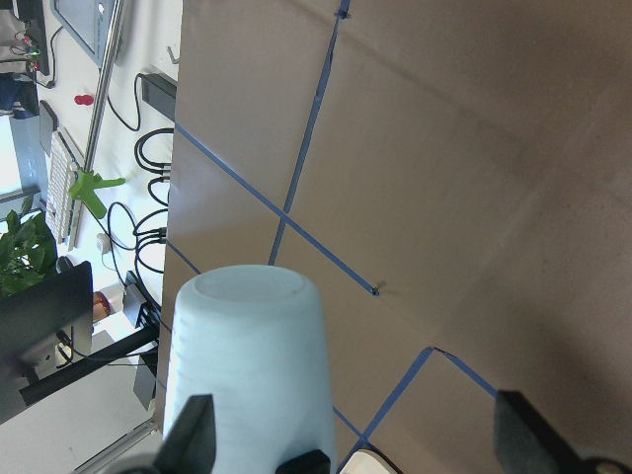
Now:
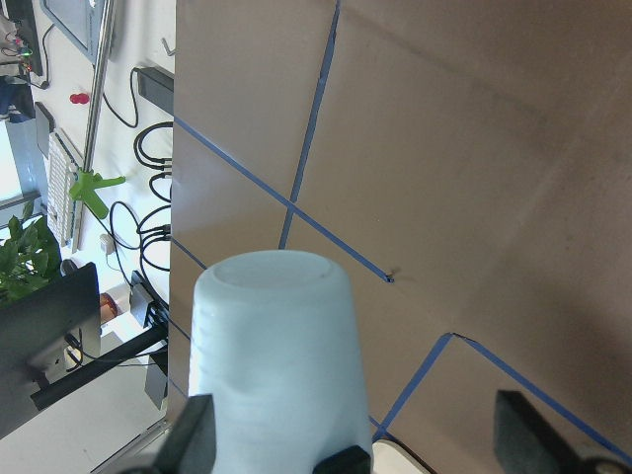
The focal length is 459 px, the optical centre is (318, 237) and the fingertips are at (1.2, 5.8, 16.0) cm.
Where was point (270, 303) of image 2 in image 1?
[244, 315]
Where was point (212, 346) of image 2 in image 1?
[189, 352]
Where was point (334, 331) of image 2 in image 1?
[303, 341]
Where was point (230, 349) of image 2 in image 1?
[205, 356]
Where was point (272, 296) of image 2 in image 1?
[248, 307]
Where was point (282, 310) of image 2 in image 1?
[257, 320]
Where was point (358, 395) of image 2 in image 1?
[325, 401]
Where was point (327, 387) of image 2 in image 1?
[295, 392]
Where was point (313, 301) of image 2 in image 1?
[284, 315]
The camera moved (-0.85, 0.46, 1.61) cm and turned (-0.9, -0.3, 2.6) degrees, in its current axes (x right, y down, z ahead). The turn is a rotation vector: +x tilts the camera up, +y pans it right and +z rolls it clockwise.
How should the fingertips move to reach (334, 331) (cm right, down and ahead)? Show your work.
Same point in image 1: (303, 341)
Lens distortion: small
With the camera's turn undone = (303, 341) rotated by (0.9, 0.3, -2.6) degrees = (310, 334)
Parallax in x = 310 - 334 = -24 px
Pixels from centre = 310 - 318 = -8 px
Depth = (focal length · move right - pixels from centre · move ahead) / parallax = (459 · (-0.85) - (-8) · 1.61) / (-24) = (-390.15 - (-12.88)) / (-24) = -377.27 / (-24) = 15.7 cm
Right of the camera = (x - centre x) · depth / focal length = (334 - 318) · 15.7 / 459 = 0.5 cm
Down from the camera = (y - centre y) · depth / focal length = (331 - 237) · 15.7 / 459 = 3.2 cm
Offset = (right, down, depth) - fingertips = (0.5, 3.2, 15.7) - (1.2, 5.8, 16.0) = (-0.7, -2.6, -0.3) cm
Would the fingertips close on that exact spot? no
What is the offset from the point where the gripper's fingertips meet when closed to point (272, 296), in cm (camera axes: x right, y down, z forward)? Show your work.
Same point in image 1: (248, 307)
Lens distortion: small
With the camera's turn undone = (248, 307) rotated by (0.9, 0.3, -2.6) degrees = (254, 303)
Parallax in x = 254 - 272 = -18 px
Pixels from centre = 254 - 318 = -64 px
Depth = (focal length · move right - pixels from centre · move ahead) / parallax = (459 · (-0.85) - (-64) · 1.61) / (-18) = (-390.15 - (-103.04)) / (-18) = -287.11 / (-18) = 16.0 cm
Right of the camera = (x - centre x) · depth / focal length = (272 - 318) · 16.0 / 459 = -1.6 cm
Down from the camera = (y - centre y) · depth / focal length = (296 - 237) · 16.0 / 459 = 2.1 cm
Offset = (right, down, depth) - fingertips = (-1.6, 2.1, 16.0) - (1.2, 5.8, 16.0) = (-2.8, -3.7, 0.0) cm
Would the fingertips close on that exact spot? no
